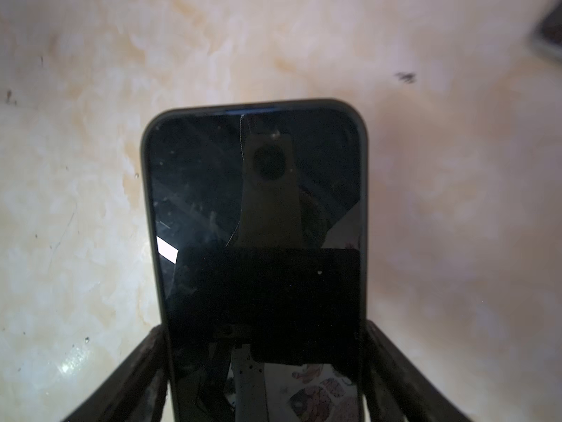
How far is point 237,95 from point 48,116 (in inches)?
6.65

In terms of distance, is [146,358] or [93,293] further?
[93,293]

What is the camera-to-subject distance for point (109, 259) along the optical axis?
0.177 metres

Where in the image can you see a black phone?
(254,182)

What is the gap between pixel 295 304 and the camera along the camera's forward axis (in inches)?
3.26

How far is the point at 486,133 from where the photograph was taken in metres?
0.155

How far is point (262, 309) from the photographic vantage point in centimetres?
8.3

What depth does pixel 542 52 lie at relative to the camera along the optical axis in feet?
0.502

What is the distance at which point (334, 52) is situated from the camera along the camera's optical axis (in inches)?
6.49

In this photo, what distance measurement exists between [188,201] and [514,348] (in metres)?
0.197

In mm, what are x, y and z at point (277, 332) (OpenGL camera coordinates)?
(-2, -39, -84)

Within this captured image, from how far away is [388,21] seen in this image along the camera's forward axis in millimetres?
162

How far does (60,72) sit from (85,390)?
24.5cm

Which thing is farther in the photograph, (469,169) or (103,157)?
(103,157)

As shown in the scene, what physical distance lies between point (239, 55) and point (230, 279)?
160 millimetres

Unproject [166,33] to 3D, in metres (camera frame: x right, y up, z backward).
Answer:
(-0.092, 0.133, -0.178)

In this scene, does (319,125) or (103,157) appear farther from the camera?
(103,157)

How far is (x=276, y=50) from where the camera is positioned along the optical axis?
16.9 cm
